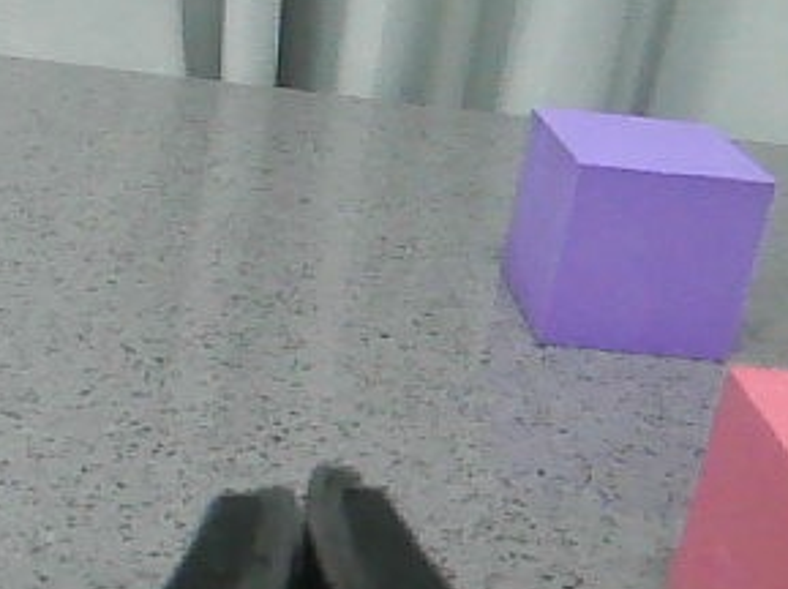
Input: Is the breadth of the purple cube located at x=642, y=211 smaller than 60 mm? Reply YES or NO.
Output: NO
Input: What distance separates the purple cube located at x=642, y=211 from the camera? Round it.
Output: approx. 0.40 m
